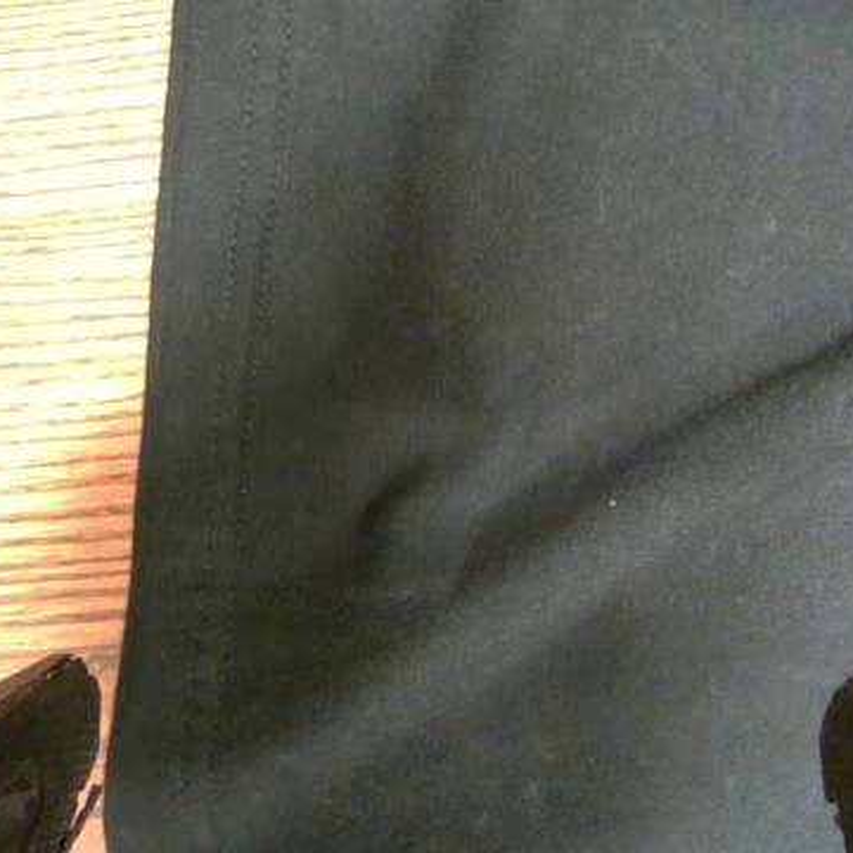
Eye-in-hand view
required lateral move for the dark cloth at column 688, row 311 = right
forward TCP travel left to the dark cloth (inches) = 3.1
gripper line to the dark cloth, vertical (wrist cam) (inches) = 1.0 up
